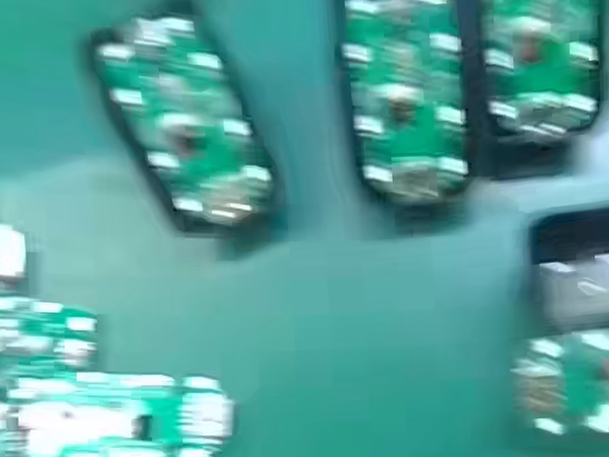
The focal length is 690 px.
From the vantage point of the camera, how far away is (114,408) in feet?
0.81

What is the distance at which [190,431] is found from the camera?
0.24m

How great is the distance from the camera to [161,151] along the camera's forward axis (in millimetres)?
244

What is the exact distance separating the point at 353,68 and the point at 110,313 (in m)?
0.12

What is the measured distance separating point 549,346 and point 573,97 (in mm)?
84

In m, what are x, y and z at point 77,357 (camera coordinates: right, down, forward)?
(-0.079, 0.047, 0.257)

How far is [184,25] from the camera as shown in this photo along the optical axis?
0.24 m

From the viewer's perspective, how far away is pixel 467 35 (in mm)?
229

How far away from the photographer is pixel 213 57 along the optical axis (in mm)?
244

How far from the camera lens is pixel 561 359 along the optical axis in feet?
0.65

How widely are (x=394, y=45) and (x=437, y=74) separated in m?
0.02

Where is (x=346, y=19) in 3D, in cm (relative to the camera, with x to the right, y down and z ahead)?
(1.5, -6.4, 22.8)

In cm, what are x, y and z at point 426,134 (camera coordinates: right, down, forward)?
(4.1, -3.0, 23.0)

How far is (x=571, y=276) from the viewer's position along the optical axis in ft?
0.70

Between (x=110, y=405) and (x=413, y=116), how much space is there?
0.14 m

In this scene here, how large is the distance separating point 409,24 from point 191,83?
0.07m

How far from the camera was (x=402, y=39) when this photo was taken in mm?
228
